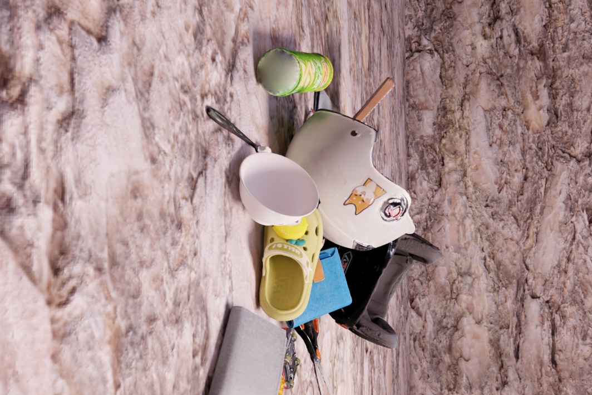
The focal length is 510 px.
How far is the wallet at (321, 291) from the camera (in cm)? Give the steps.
Opposite edges: (331, 247), (294, 328)
Physical size ≈ 14.6 cm
Apparent size = √((331 - 294)² + (328 - 247)²) = 89 px
Distance from the camera = focal length · physical size / apparent size = 510 · 14.6 / 89 = 83.7 cm
